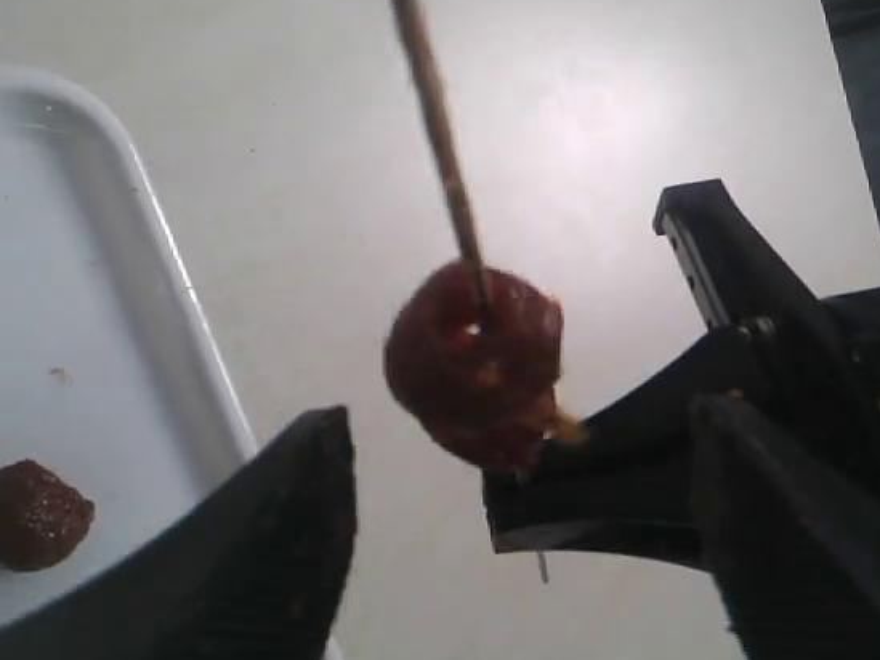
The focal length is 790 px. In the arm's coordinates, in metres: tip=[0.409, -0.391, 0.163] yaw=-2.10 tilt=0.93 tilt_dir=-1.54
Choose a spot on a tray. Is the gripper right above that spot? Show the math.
Tray: at (119, 398)
Where the gripper would land: (63, 388)
Offset right in the picture ≈ 0.015 m
Offset up in the picture ≈ -0.004 m
Picture right, in the arm's axes = (cos(yaw), sin(yaw)) = (cos(-2.10), sin(-2.10)) = (-0.505, -0.863)
Picture up, in the arm's axes = (-sin(yaw), cos(yaw)) = (0.863, -0.505)
Move = offset right × picture right + offset up × picture up = 0.015 × (-0.505, -0.863) + (-0.004) × (0.863, -0.505) = (-0.011, -0.011) m
Goal = tip + move = (0.409, -0.391) + (-0.011, -0.011) = (0.398, -0.402) m
Distance to move = √((-0.011)² + (-0.011)²) = 0.016 m
Lined up (within 0.02 m)? 0.016 < 0.02, so yes
